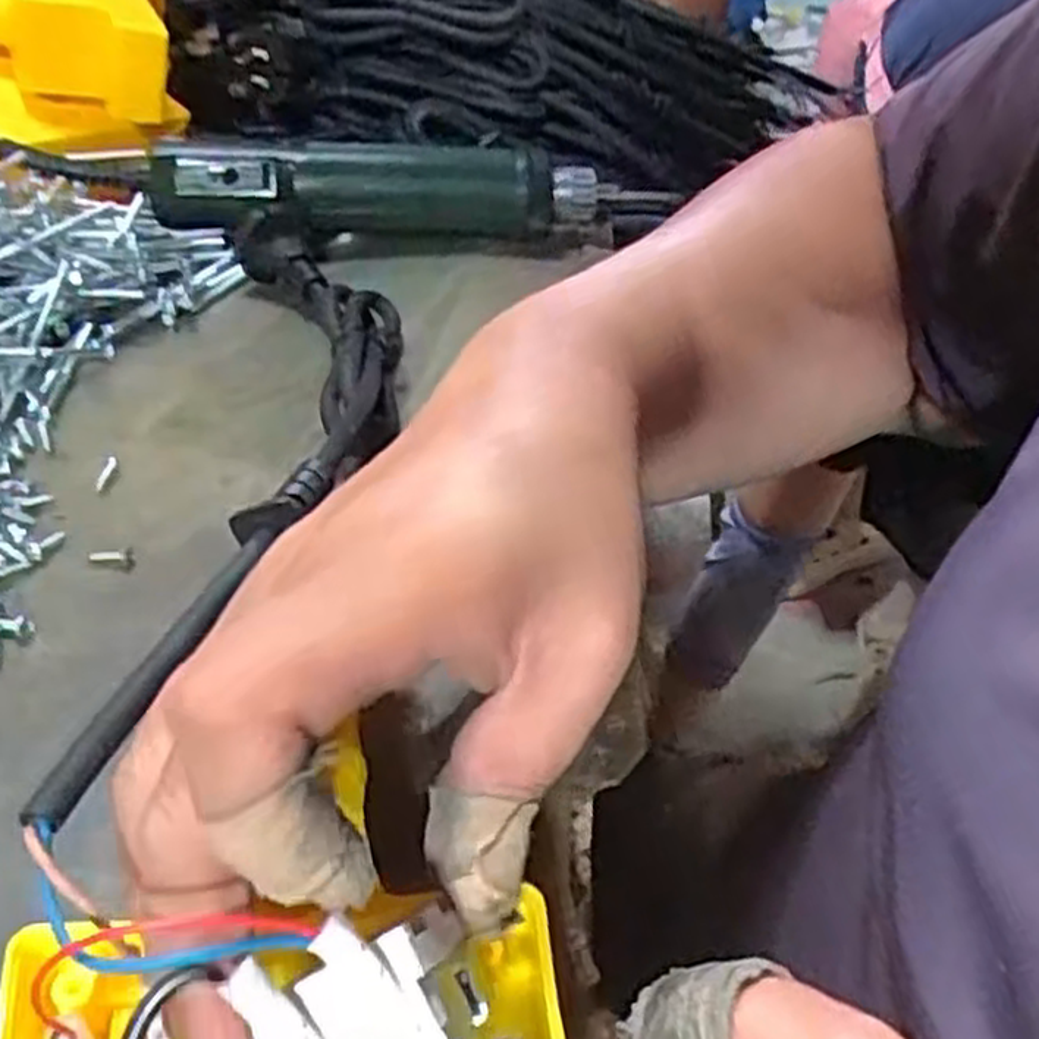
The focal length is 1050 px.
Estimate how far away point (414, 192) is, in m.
0.49
